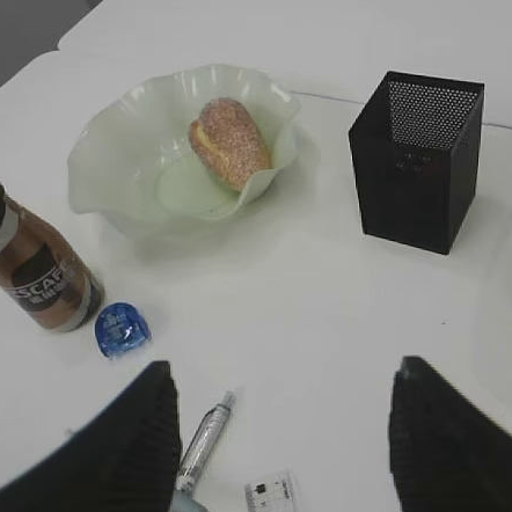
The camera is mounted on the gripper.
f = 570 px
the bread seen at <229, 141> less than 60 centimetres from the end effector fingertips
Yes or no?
Yes
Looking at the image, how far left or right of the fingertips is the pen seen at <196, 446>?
Left: 5.3 centimetres
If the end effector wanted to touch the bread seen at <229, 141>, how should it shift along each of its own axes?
Left: 3.6 centimetres, down: 4.1 centimetres and forward: 39.0 centimetres
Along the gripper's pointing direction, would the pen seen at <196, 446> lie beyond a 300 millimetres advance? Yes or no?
No
